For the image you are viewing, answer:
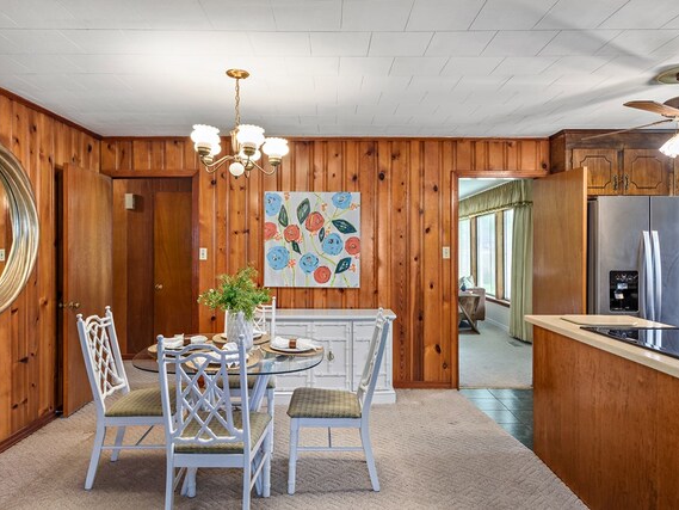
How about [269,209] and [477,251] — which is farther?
[477,251]

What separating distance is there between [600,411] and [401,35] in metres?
2.10

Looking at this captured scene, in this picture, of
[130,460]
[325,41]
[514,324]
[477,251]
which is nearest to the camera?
[325,41]

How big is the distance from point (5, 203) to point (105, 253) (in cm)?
111

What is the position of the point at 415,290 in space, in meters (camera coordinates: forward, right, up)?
(4.40, 0.73, -0.35)

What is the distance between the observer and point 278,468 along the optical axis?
272 centimetres

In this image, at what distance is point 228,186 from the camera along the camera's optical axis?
4.32 metres

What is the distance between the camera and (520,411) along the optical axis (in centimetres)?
384

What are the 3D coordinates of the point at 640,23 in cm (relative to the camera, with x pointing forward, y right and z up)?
(224, 144, 111)

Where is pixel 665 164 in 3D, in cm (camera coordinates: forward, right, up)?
(412, 288, 80)

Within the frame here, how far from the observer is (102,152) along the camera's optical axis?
14.1 feet

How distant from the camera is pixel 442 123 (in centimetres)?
392

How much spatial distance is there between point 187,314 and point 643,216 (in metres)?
4.72

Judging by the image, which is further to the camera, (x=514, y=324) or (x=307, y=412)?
(x=514, y=324)

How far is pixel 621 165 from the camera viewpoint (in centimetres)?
412

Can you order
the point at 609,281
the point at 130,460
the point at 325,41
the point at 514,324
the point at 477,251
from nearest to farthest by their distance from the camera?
the point at 325,41, the point at 130,460, the point at 609,281, the point at 514,324, the point at 477,251

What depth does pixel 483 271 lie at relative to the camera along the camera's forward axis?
29.1ft

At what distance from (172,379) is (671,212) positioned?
4.04m

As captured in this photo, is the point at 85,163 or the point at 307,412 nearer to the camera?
the point at 307,412

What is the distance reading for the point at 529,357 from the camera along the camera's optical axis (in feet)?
18.4

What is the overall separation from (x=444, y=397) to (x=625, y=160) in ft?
8.69

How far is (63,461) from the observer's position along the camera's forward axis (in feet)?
9.16

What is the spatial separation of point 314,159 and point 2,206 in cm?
253
